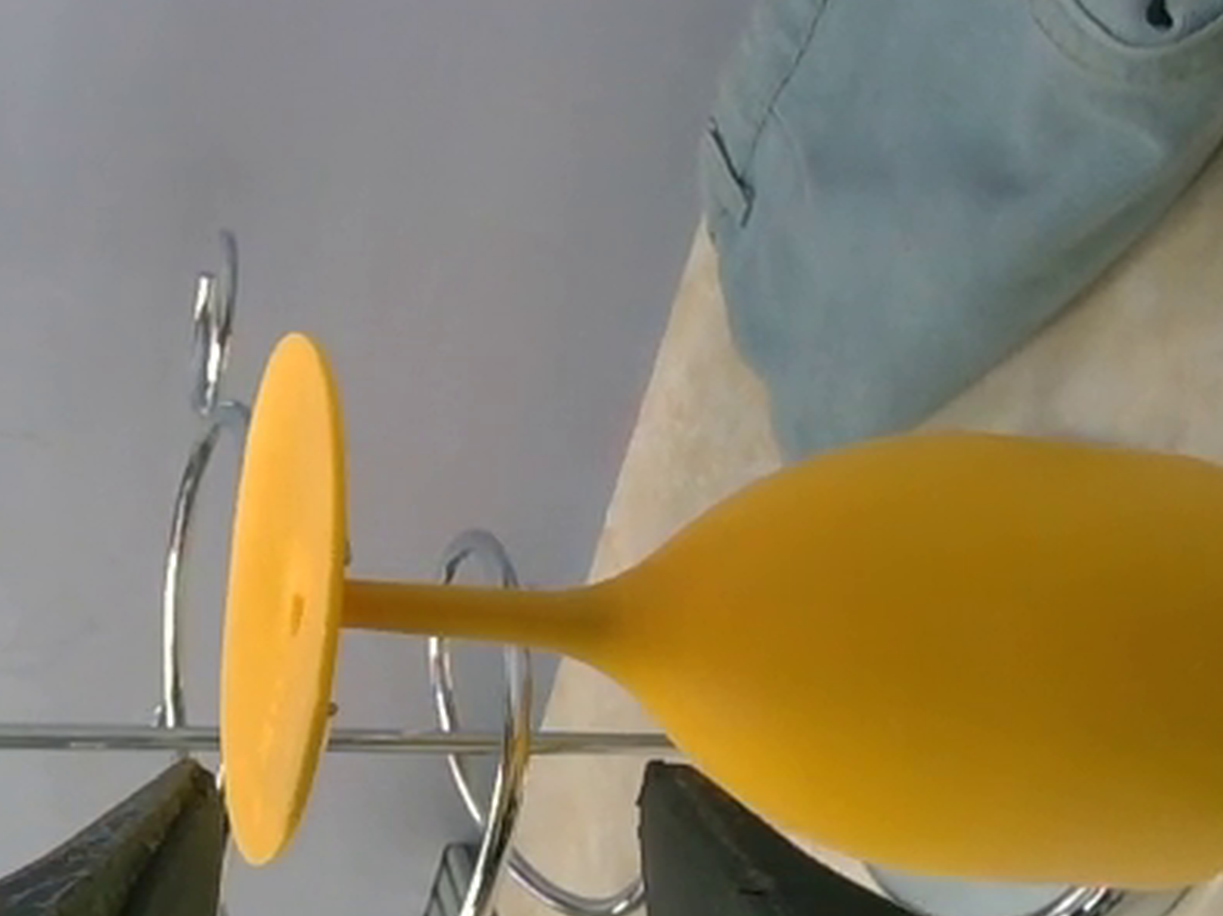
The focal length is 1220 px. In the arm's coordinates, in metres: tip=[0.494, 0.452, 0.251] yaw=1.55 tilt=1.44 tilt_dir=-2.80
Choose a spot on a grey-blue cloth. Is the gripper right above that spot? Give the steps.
Grey-blue cloth: at (995, 60)
Where the gripper would land: (1115, 824)
Error right in the picture: about -0.049 m
Error up in the picture: about 0.209 m
Picture right, in the arm's axes = (cos(yaw), sin(yaw)) = (cos(1.55), sin(1.55)) = (0.021, 1.000)
Picture up, in the arm's axes = (-sin(yaw), cos(yaw)) = (-1.000, 0.021)
Move = error right * picture right + error up * picture up = -0.049 * (0.021, 1.000) + 0.209 * (-1.000, 0.021) = (-0.210, -0.045) m
Goal = tip + move = (0.494, 0.452) + (-0.210, -0.045) = (0.284, 0.407) m
Distance to move = sqrt((-0.210)^2 + (-0.045)^2) = 0.215 m
Lined up (within 0.02 m)? 0.215 >= 0.02, so no
